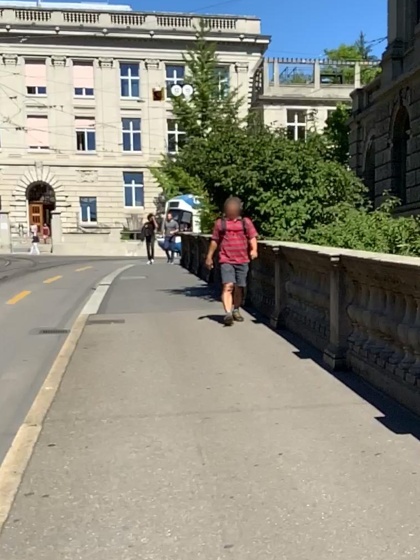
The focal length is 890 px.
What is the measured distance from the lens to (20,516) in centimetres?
428

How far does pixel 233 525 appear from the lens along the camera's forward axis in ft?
13.3

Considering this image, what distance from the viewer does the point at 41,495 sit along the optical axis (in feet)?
15.0

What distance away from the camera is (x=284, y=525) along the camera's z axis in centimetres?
401
